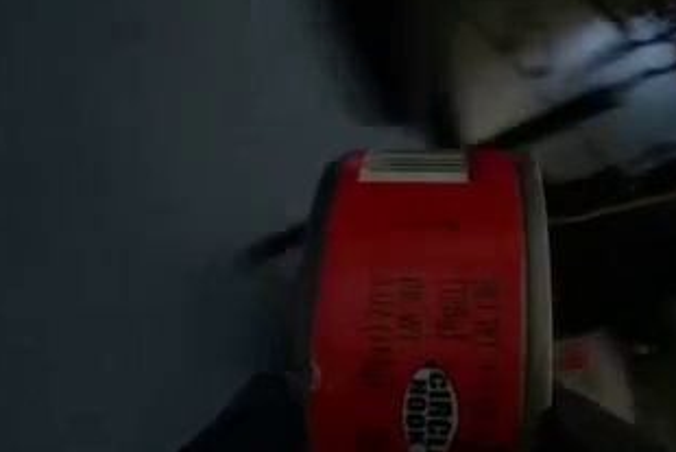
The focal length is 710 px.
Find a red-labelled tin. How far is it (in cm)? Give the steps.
Position in the image: (430, 241)
Opposite edges: (310, 390), (548, 393)
Size in pixels = √((548 - 310)² + (393 - 390)²) = 238 px
Actual size ≈ 3.0 cm
Depth = focal length × actual size / size in pixels = 710 × 3.0 / 238 = 8.9 cm
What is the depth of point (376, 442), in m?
0.091
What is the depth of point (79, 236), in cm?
27.5
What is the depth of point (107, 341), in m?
0.272
